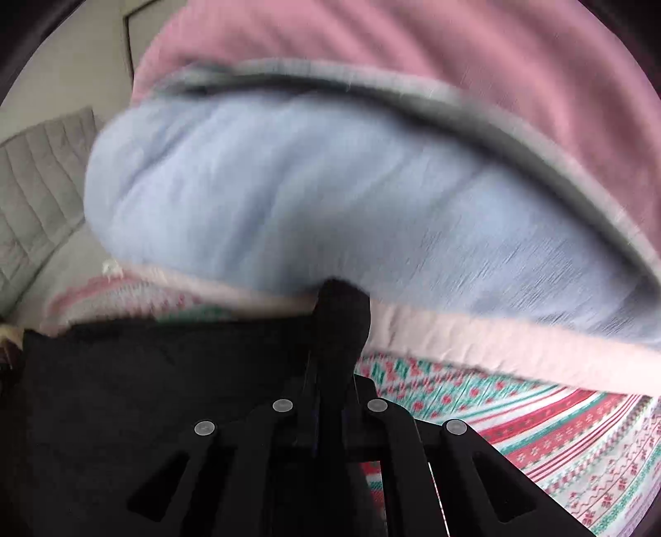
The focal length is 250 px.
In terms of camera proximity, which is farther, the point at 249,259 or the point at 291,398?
the point at 249,259

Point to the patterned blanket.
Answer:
(558, 434)

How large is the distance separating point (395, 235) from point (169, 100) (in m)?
0.39

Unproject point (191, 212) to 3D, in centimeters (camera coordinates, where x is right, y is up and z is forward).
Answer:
(-11.2, 6.0, 17.3)

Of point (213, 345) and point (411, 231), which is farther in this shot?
point (213, 345)

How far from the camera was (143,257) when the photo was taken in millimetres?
203

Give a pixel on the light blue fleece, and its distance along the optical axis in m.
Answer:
(331, 198), 0.132 m

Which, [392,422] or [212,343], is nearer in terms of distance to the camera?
[392,422]

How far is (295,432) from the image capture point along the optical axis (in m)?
0.07

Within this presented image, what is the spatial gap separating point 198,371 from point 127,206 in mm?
196

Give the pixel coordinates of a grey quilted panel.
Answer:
[37,186]

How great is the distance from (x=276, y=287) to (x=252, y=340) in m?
0.04

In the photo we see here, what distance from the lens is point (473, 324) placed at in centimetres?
13.7

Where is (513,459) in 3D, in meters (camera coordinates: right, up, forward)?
(0.149, -0.141, 0.134)

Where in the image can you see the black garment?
[145, 393]

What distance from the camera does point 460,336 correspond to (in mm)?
143

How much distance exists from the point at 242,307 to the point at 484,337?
173mm

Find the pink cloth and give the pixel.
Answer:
(413, 50)

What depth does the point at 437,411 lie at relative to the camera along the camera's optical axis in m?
0.14

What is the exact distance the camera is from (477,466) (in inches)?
1.90

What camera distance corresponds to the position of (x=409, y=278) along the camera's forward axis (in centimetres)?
13.5

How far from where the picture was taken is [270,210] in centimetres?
14.7
